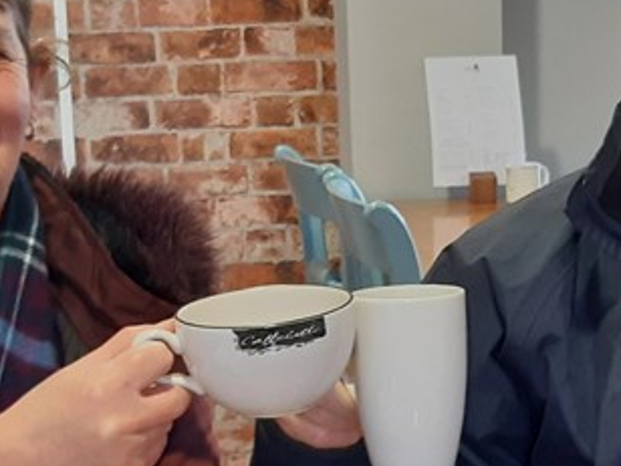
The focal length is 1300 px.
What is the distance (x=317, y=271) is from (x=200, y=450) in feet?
4.97

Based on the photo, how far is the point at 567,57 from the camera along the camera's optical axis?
3.35 metres

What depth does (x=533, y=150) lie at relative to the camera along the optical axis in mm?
3409

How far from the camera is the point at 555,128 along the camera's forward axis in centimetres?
338

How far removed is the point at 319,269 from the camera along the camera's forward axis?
2605 millimetres

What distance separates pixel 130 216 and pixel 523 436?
1.33 feet

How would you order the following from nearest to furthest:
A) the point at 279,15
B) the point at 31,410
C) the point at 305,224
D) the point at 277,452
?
the point at 31,410 → the point at 277,452 → the point at 305,224 → the point at 279,15

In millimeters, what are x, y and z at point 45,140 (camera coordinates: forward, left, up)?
(3072, 623, 218)

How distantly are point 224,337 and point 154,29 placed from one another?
7.81 ft

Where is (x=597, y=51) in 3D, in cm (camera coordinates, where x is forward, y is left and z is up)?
(336, -74, 47)

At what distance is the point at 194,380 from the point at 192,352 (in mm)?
31

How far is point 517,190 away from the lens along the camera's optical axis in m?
2.72

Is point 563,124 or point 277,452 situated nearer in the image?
point 277,452

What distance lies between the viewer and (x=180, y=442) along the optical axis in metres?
1.10

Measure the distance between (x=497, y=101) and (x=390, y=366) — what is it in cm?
220

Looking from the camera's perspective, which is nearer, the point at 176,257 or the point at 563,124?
the point at 176,257

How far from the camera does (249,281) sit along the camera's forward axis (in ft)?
10.5

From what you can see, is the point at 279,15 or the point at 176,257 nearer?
the point at 176,257

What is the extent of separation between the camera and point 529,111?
3387 millimetres

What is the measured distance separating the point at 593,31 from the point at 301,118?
0.81 meters

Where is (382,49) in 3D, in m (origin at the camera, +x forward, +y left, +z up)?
(3.03, -0.17, 0.43)

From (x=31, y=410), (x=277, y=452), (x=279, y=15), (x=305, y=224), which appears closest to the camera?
(x=31, y=410)

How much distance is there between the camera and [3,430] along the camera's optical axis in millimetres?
884
